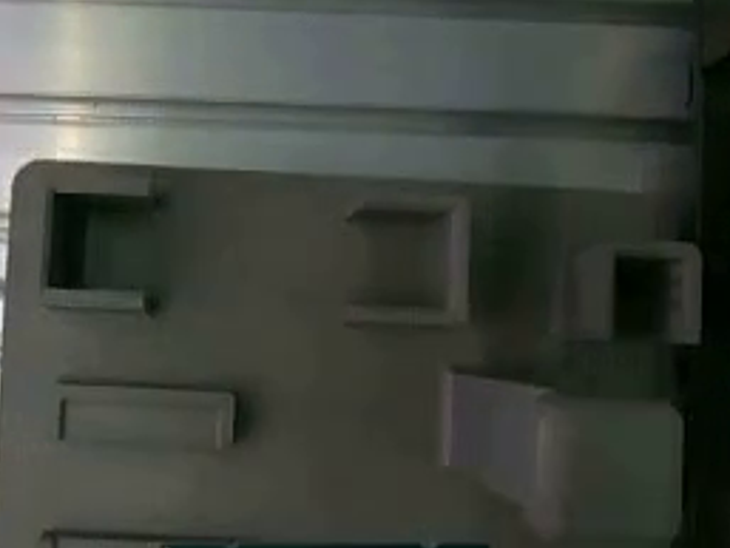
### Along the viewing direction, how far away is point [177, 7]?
I'd estimate 14.4 in.

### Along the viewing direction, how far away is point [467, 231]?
I'd estimate 13.0 in.

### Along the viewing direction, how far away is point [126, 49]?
I'd estimate 14.3 in.

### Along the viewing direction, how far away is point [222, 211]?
I'd estimate 14.2 in.

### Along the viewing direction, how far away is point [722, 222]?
I'd estimate 14.4 in.

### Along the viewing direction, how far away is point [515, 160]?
I'd estimate 14.9 in.

